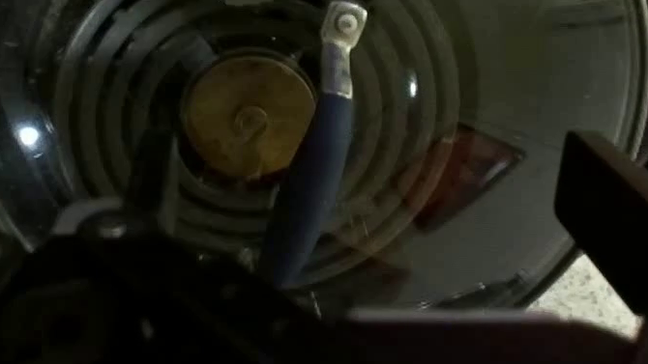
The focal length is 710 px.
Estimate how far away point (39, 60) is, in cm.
31.5
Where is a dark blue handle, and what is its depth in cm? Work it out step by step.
Position in the image: (307, 197)
Endpoints: (285, 179), (335, 202)
Apparent size = sqrt((335 - 285)^2 + (202 - 179)^2) = 55 px
Real size: about 1.8 cm
Distance from the camera = focal length * real size / apparent size = 710 * 1.8 / 55 = 23.2 cm
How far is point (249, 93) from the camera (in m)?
0.318
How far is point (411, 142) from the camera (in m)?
0.335
